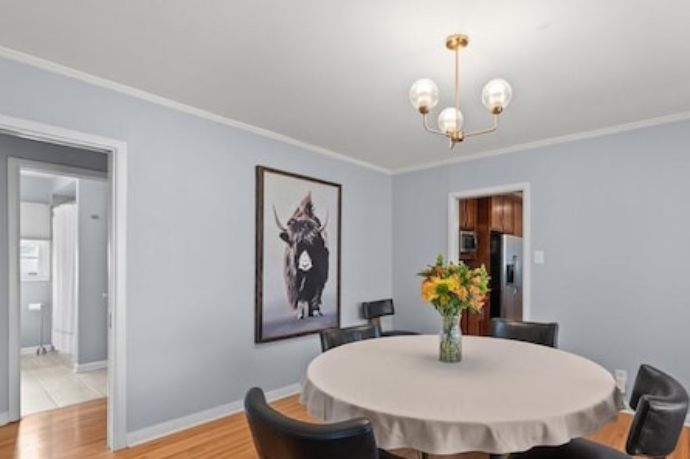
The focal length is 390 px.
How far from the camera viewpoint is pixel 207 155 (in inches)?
133

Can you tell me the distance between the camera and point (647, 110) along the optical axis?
9.25ft

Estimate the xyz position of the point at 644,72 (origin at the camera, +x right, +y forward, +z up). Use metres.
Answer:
(1.85, 2.27, 0.96)

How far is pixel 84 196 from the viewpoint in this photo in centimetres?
521

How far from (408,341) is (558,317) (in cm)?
195

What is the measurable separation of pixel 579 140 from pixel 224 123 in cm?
310

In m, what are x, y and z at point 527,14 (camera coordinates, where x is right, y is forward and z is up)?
(0.88, 1.85, 1.01)

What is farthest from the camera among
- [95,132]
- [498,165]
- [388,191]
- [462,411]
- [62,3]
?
[388,191]

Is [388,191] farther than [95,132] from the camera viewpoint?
Yes

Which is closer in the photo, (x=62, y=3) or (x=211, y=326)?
(x=62, y=3)

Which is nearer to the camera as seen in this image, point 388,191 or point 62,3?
point 62,3

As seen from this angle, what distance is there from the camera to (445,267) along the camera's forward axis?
6.13 feet

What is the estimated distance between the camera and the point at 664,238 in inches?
112

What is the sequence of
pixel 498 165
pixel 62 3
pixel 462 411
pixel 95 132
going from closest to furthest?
1. pixel 462 411
2. pixel 62 3
3. pixel 95 132
4. pixel 498 165

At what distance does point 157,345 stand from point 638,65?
3650mm

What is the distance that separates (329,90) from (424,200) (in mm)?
2173

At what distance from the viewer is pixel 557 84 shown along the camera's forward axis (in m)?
2.51

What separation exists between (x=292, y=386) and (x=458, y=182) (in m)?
2.77

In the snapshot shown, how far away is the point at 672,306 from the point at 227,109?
3.83 metres

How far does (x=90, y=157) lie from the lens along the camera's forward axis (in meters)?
4.05

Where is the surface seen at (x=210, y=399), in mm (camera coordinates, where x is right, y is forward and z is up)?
(-1053, 3232, -1376)

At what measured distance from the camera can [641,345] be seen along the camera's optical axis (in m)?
2.88

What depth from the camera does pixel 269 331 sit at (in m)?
3.63
